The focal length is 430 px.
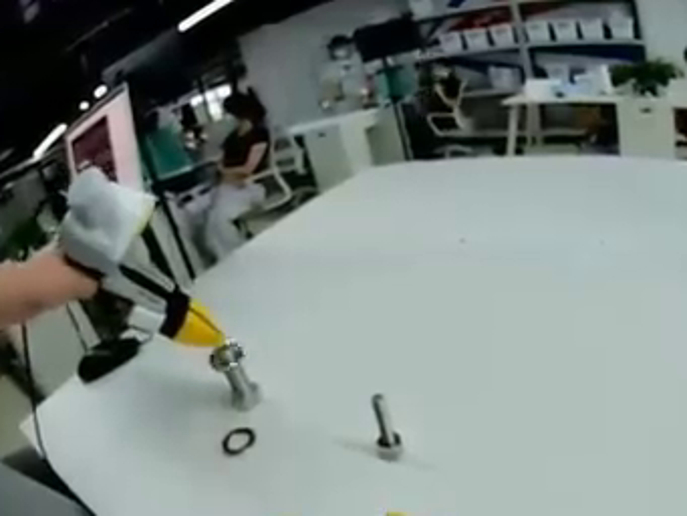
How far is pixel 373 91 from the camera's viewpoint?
4943 mm

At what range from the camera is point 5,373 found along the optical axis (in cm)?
256.0

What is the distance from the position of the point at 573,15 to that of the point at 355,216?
16.894ft

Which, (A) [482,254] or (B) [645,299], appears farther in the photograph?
(A) [482,254]

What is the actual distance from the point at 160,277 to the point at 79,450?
0.240m

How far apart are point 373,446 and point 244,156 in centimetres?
254.9

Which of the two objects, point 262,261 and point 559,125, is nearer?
point 262,261

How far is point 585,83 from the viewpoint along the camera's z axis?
268.7 centimetres

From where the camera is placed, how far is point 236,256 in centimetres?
88.1

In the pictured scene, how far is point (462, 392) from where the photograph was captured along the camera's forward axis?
35.6 cm

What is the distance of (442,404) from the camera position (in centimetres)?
34.8

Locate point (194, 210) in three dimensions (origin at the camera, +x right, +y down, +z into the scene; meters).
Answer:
(-0.887, -0.305, 2.455)

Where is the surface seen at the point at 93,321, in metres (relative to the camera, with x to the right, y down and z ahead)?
(-1.292, 0.287, 1.922)

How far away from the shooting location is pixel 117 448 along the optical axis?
388 mm

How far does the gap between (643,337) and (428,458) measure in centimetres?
25.6

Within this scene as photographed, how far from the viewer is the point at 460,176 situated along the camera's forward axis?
3.386ft

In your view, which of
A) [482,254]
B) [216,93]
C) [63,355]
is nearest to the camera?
[482,254]
